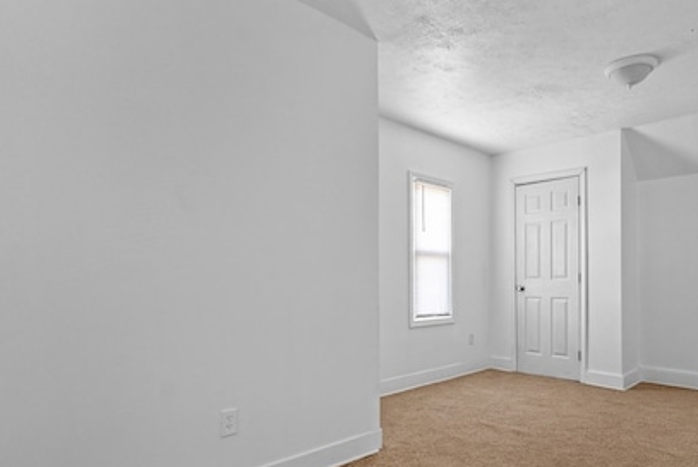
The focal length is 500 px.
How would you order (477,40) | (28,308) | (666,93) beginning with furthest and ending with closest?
(666,93) > (477,40) > (28,308)

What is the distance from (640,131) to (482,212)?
1.78m

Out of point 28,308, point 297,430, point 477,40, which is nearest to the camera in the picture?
point 28,308

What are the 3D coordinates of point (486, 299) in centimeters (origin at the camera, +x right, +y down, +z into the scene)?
(159, 76, 549)

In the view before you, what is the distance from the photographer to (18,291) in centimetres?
189

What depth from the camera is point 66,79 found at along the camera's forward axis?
6.78 feet

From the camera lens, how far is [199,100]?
2.38 metres

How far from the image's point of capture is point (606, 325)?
443 cm

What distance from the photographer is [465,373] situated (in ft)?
16.8

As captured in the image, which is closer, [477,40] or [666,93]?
[477,40]

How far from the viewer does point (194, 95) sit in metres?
2.37

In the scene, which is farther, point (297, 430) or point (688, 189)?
point (688, 189)

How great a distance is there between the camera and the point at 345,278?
2.84 m

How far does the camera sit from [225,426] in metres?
2.31

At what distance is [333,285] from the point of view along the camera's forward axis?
2.78 metres

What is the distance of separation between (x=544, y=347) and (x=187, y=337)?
156 inches

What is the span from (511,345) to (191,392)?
3977mm

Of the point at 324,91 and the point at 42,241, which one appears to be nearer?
the point at 42,241

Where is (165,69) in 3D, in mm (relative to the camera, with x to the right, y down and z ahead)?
(-740, -666, 2295)

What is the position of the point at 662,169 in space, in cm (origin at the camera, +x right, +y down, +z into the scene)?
(307, -63, 455)

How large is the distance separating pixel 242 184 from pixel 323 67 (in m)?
0.85

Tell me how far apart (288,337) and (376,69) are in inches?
66.2

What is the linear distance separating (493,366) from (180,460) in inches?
160
